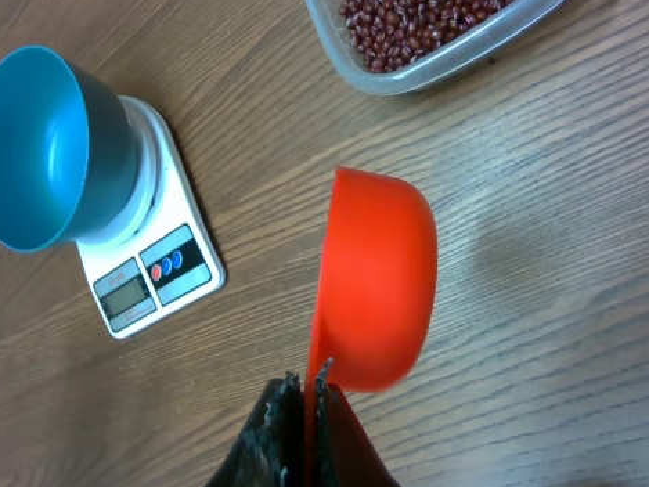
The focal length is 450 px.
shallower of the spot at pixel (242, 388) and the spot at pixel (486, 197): spot at pixel (486, 197)
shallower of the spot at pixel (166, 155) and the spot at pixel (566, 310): spot at pixel (566, 310)
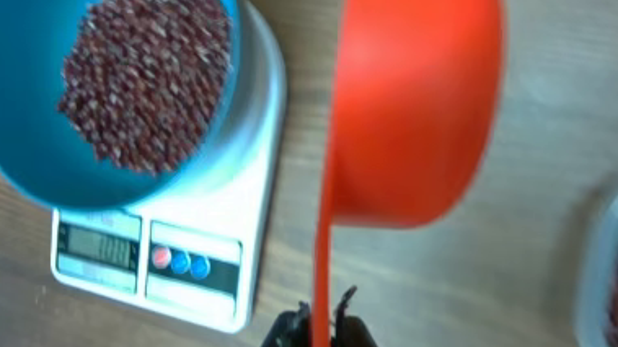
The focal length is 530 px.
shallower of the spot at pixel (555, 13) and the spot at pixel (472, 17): spot at pixel (472, 17)
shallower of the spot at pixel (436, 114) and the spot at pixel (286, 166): spot at pixel (436, 114)
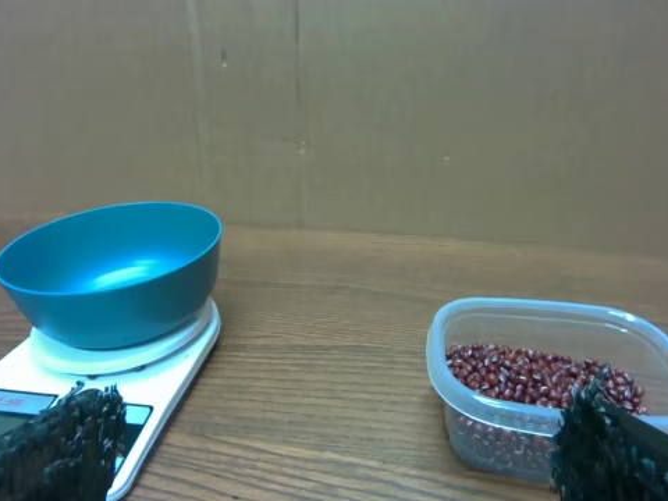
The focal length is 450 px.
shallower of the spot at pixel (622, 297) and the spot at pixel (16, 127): spot at pixel (622, 297)
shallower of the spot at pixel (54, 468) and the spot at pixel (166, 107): spot at pixel (54, 468)
